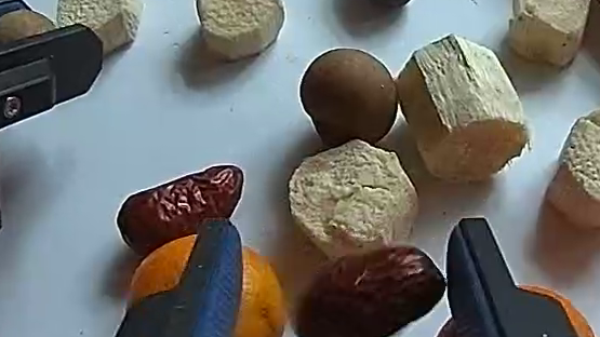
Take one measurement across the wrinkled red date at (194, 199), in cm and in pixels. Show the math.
Actual size ≈ 3.2 cm
Opposite edges: (121, 232), (243, 178)
Apparent size = √((243 − 121)² + (232 − 178)²) = 133 px
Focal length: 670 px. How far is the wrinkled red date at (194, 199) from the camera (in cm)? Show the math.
Depth = focal length × actual size / apparent size = 670 × 3.2 / 133 = 16.1 cm
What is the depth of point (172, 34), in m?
0.204
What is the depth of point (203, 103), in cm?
18.7
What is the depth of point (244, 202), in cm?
16.6
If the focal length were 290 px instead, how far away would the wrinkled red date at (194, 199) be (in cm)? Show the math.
Depth = focal length × actual size / apparent size = 290 × 3.2 / 133 = 7.0 cm
